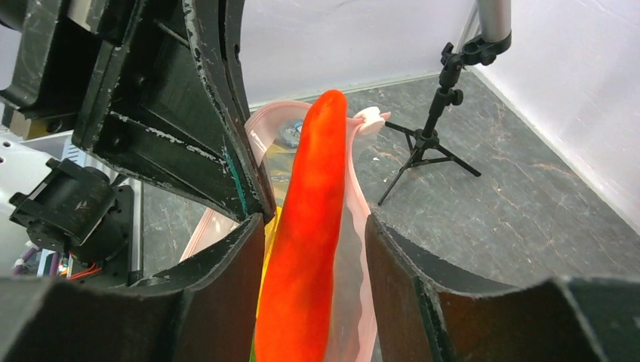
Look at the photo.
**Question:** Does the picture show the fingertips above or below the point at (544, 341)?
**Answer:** above

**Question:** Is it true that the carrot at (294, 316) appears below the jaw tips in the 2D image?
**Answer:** yes

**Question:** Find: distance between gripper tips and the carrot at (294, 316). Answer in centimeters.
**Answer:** 4.4 cm

